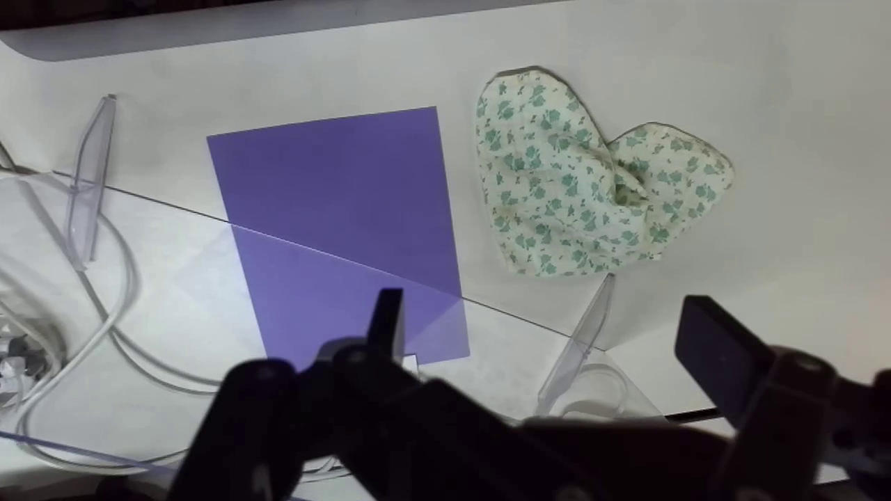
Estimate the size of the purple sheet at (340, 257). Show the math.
Physical size ~ 26.8 cm
Opposite edges: (321, 120), (351, 335)
Size in pixels = sqrt((351 - 321)**2 + (335 - 120)**2) = 217 px
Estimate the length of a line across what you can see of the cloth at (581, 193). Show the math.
Physical size ~ 27.6 cm
Opposite edges: (476, 148), (677, 235)
Size in pixels = sqrt((677 - 476)**2 + (235 - 148)**2) = 219 px
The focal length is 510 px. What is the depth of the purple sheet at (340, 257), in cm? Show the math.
Distance from the camera = focal length * physical size / size in pixels = 510 * 26.8 / 217 = 63.0 cm
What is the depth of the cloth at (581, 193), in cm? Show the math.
Distance from the camera = focal length * physical size / size in pixels = 510 * 27.6 / 219 = 64.3 cm
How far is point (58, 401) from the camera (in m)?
0.651
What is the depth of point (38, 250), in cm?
58.8
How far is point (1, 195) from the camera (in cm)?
56.5
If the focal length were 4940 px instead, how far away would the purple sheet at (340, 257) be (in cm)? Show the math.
Distance from the camera = focal length * physical size / size in pixels = 4940 * 26.8 / 217 = 610.1 cm
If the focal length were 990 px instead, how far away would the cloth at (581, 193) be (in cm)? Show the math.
Distance from the camera = focal length * physical size / size in pixels = 990 * 27.6 / 219 = 124.8 cm
